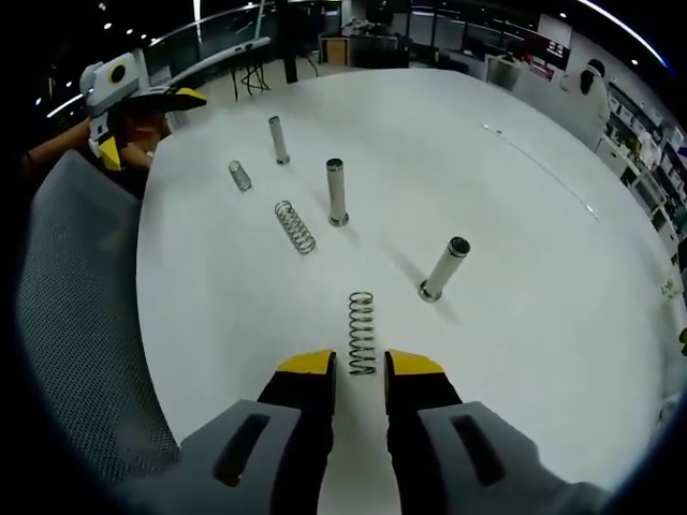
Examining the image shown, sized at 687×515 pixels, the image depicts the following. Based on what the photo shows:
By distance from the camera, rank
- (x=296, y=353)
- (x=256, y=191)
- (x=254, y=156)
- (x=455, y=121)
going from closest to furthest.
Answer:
(x=296, y=353)
(x=256, y=191)
(x=254, y=156)
(x=455, y=121)

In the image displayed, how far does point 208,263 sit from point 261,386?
0.368 ft

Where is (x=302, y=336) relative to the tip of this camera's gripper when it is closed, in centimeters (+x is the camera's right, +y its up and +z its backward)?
(-3.6, 1.0, -1.1)

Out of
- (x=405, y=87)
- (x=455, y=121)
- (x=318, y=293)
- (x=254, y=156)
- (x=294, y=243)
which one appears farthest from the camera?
(x=405, y=87)

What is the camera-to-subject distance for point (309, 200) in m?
0.20

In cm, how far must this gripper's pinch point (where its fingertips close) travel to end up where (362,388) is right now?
1.9

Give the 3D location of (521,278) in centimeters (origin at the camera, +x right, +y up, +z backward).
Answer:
(14.5, -2.0, -15.6)

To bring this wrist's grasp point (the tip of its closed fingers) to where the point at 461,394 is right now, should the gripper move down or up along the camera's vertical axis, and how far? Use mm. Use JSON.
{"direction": "down", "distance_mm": 26}

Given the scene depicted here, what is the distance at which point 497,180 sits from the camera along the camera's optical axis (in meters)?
0.23

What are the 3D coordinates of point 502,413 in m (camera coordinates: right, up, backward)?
(0.101, -0.106, -0.099)

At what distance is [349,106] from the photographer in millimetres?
350

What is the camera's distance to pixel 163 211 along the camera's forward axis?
0.687 ft

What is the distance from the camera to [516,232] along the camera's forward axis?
18.4cm

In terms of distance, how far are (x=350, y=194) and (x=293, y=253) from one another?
0.08 meters

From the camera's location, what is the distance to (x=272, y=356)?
0.13 meters

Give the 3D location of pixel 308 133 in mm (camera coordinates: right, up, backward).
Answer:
(-61, 171, -287)

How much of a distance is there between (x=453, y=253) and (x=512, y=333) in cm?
9.2

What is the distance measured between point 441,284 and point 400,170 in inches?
5.81

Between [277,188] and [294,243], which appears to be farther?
[277,188]

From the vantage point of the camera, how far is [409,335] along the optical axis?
0.447 ft

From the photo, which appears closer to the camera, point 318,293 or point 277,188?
point 318,293

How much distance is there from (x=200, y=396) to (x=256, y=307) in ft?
0.27

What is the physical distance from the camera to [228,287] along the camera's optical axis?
15.6 centimetres

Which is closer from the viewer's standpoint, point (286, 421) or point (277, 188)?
point (286, 421)

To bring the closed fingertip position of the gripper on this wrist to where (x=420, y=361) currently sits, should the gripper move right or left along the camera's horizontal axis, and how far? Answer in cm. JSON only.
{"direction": "right", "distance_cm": 2.6}

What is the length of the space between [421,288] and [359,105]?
1.170 feet

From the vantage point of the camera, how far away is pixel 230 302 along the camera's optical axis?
149 millimetres
